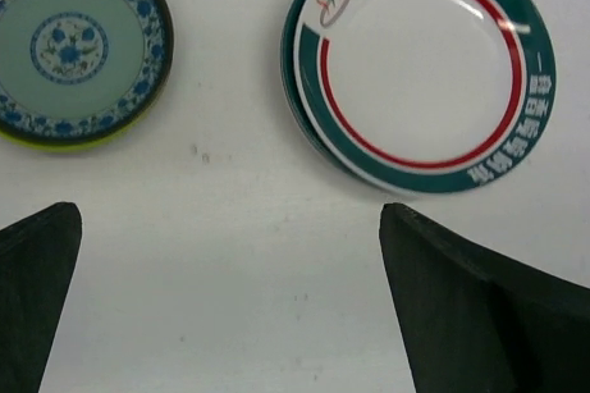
**left or right of the gripper, the blue floral plate @ (60, 30)?**
The blue floral plate @ (60, 30)? left.

**Is the separation between the green-rimmed plate @ (425, 56) and the tool tip below 50 cm? Yes or no?**
Yes

**Could you estimate how far the blue floral plate @ (60, 30) is from the camera?**
About 35.5 cm.

